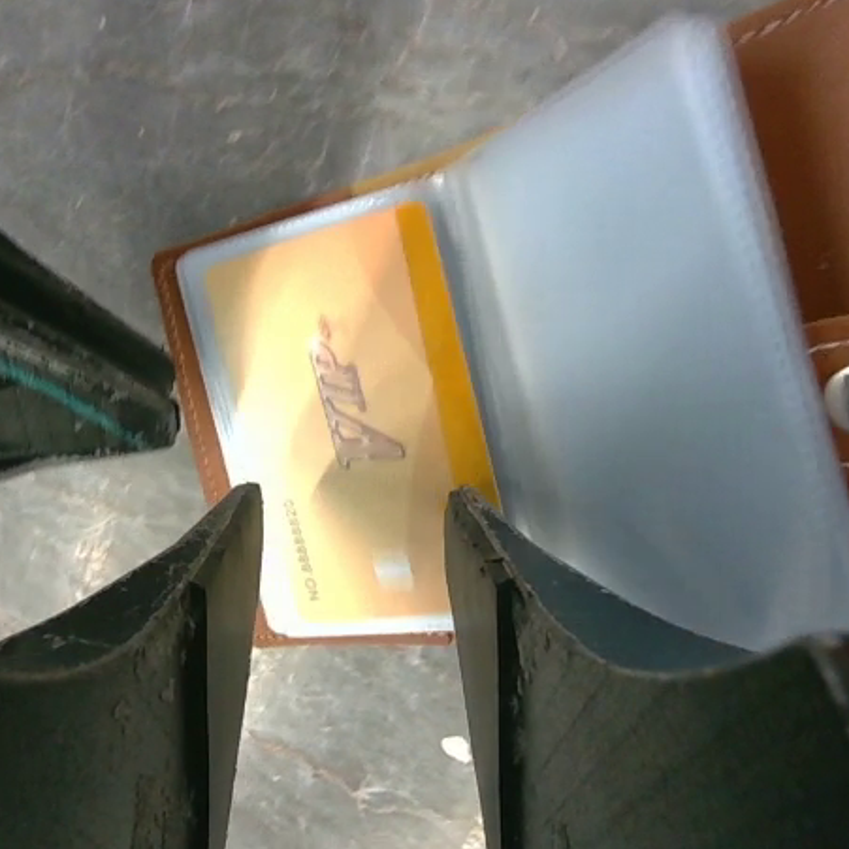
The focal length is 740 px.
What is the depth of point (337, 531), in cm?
16.4
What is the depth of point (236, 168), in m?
0.173
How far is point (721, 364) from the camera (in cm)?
9.9
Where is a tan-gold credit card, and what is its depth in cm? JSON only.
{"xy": [320, 317], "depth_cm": 15.5}
